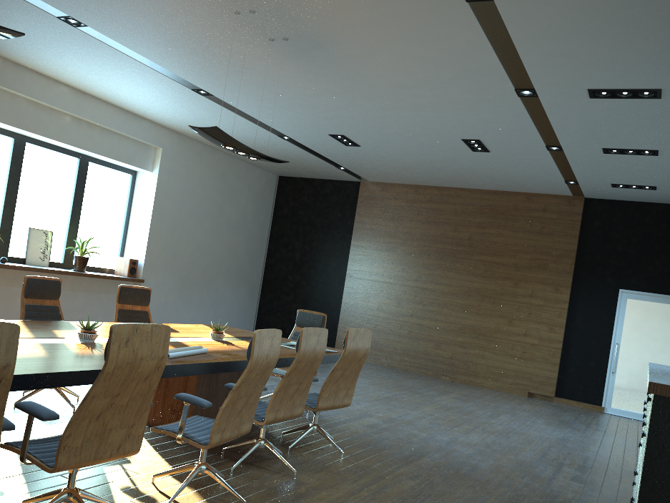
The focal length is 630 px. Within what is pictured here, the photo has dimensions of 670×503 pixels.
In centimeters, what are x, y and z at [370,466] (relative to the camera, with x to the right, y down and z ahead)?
(29, 181, 526)

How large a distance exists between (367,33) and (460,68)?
1.05 m

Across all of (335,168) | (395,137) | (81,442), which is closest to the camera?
(81,442)

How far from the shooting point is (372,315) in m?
12.9

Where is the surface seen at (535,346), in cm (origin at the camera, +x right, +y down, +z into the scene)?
(363, 172, 1138)

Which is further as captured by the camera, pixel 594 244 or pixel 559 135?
pixel 594 244

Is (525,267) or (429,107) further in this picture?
(525,267)

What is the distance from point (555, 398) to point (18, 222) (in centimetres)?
929

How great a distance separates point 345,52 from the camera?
20.5 feet

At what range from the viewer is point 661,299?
10.7m

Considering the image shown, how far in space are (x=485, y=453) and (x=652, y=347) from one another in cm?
576

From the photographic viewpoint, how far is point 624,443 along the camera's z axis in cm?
819

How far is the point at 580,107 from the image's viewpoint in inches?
266

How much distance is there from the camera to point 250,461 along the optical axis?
16.0 ft

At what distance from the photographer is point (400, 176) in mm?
12181

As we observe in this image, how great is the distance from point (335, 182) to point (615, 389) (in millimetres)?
6832

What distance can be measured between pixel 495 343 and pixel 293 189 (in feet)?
18.2

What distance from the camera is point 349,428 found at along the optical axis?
21.5ft

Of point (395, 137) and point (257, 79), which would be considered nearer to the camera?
point (257, 79)

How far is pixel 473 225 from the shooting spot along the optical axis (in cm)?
1217

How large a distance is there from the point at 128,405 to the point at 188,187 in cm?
897

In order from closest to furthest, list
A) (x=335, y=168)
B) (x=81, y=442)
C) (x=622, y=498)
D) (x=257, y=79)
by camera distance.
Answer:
1. (x=81, y=442)
2. (x=622, y=498)
3. (x=257, y=79)
4. (x=335, y=168)

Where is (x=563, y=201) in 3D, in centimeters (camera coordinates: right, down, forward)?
(413, -90, 1148)
